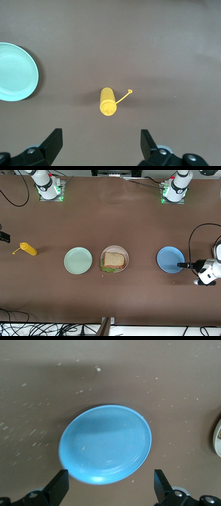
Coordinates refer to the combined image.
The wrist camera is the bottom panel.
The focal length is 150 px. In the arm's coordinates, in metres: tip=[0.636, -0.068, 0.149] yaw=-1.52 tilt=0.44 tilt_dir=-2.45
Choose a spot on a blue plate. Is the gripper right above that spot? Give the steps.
Blue plate: pixel (105, 443)
Going straight down, the gripper lands at: (95, 418)
Offset right in the image ~ 0.018 m
Offset up in the image ~ -0.065 m
Image right, in the arm's axes = (cos(yaw), sin(yaw)) = (cos(-1.52), sin(-1.52)) = (0.051, -0.999)
Image up, in the arm's axes = (-sin(yaw), cos(yaw)) = (0.999, 0.051)
Move = offset right * image right + offset up * image up = 0.018 * (0.051, -0.999) + (-0.065) * (0.999, 0.051) = (-0.064, -0.021) m
New position = tip + move = (0.636, -0.068) + (-0.064, -0.021) = (0.572, -0.089) m
Length of the move = sqrt((-0.064)**2 + (-0.021)**2) = 0.067 m
Lined up (within 0.02 m)? 0.067 >= 0.02, so no
